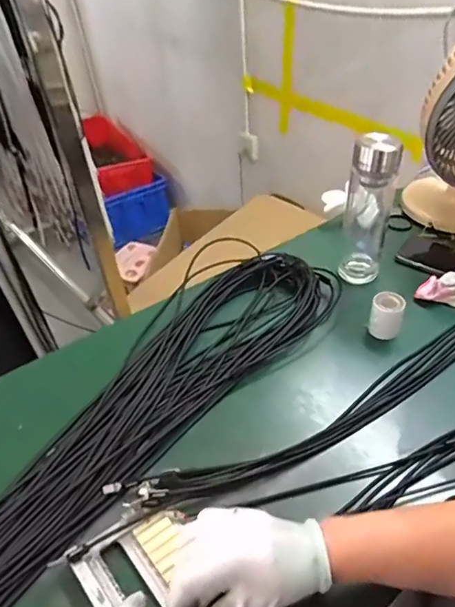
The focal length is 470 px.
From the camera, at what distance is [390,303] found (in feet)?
2.07

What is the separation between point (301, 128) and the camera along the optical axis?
167.5cm

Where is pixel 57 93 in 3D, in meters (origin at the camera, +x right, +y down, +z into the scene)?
(-0.306, -0.377, 0.997)

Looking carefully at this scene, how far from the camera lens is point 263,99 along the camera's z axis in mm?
1650

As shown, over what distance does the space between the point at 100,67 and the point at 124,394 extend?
2067 millimetres

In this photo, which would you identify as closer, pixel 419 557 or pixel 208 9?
pixel 419 557

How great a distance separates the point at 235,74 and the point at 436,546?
5.532 ft

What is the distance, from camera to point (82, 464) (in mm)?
501

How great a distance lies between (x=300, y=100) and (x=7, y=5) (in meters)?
0.79

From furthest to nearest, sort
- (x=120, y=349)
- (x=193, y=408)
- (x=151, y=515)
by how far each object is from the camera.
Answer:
(x=120, y=349) > (x=193, y=408) > (x=151, y=515)

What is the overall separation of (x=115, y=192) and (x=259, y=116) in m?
0.71

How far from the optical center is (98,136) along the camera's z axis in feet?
7.52

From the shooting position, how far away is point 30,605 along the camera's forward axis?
41.6 cm

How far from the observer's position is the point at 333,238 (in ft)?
2.50

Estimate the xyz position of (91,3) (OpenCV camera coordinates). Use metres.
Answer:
(-0.499, -1.121, 2.092)

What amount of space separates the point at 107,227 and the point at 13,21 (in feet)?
1.30

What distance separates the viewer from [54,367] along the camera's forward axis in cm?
67.2

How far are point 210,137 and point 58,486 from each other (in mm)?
1871

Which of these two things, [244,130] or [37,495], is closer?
[37,495]

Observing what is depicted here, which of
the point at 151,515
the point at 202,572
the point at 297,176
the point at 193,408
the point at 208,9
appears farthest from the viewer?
the point at 297,176

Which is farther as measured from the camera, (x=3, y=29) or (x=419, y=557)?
(x=3, y=29)

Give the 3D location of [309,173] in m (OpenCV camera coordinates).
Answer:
(0.321, -0.473, 1.860)

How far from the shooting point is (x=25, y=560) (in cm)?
43.2
